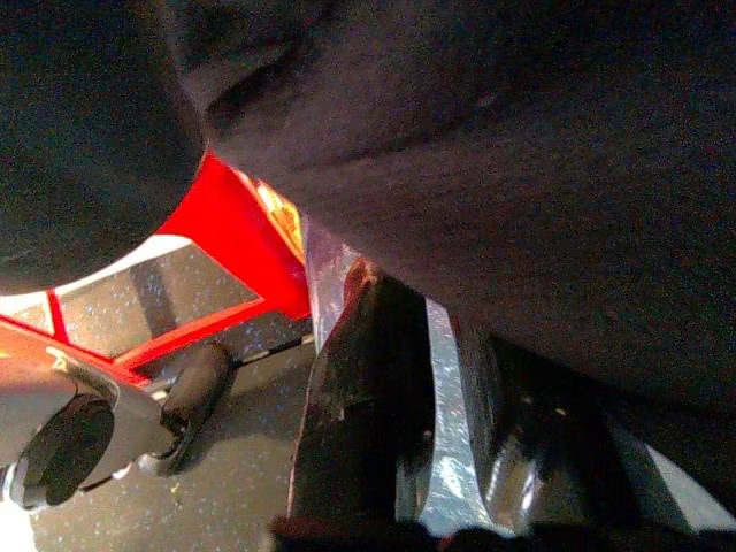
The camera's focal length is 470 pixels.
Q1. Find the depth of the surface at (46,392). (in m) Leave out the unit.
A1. 0.332

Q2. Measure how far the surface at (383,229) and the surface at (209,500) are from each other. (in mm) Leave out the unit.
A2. 709

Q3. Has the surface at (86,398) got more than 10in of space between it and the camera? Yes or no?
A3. yes

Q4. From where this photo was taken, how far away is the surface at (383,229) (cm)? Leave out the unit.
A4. 6.4

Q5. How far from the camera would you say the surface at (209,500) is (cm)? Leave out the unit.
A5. 65.4

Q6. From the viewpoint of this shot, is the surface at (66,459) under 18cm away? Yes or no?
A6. no

